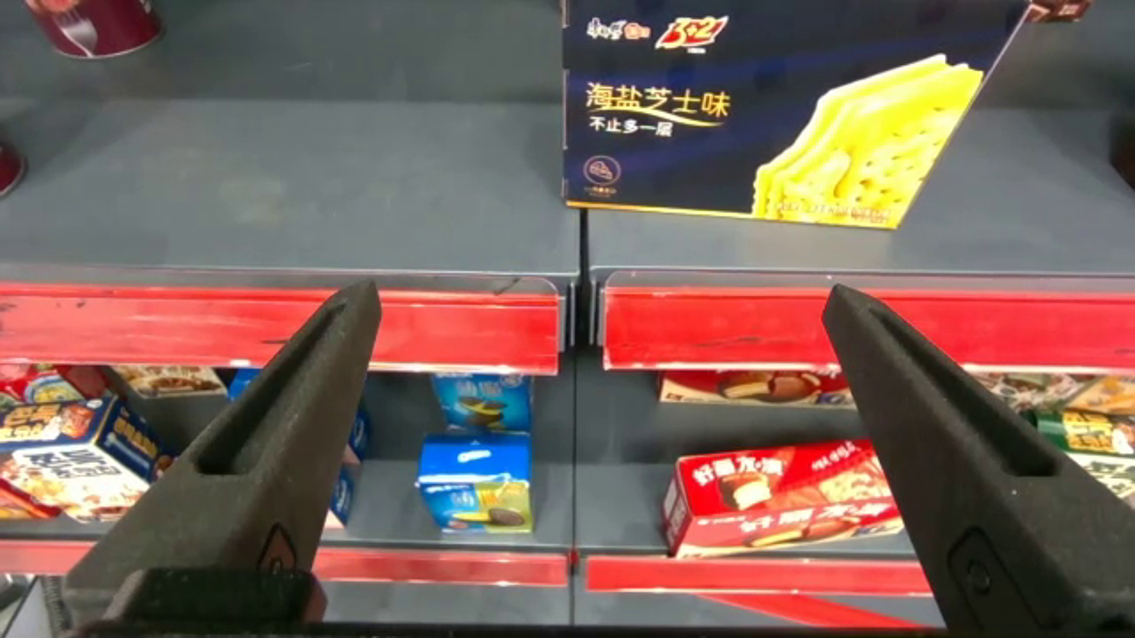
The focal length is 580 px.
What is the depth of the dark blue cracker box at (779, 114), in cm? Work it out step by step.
Real size: about 15.7 cm
Endpoints: (564, 114), (965, 114)
Size in pixels = 965 - 564 = 401 px
Depth = focal length * real size / size in pixels = 580 * 15.7 / 401 = 22.7 cm
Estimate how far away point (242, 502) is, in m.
0.072
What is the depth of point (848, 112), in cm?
22.8
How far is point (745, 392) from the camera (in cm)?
66.7
